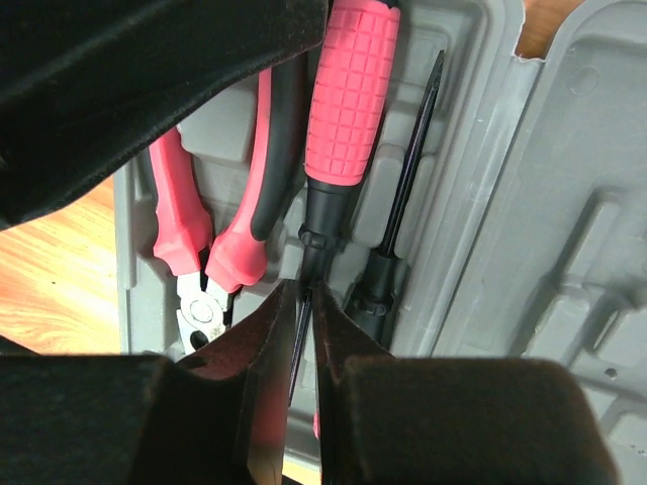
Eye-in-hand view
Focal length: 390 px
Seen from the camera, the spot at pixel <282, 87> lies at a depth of 121 millimeters.
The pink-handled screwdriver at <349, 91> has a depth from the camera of 115 millimeters.
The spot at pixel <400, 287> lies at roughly 143 millimeters from the camera.
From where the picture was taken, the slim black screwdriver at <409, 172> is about 127 millimeters away.
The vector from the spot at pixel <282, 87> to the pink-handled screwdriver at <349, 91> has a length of 21 millimeters.
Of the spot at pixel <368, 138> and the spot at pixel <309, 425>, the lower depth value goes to the spot at pixel <368, 138>.
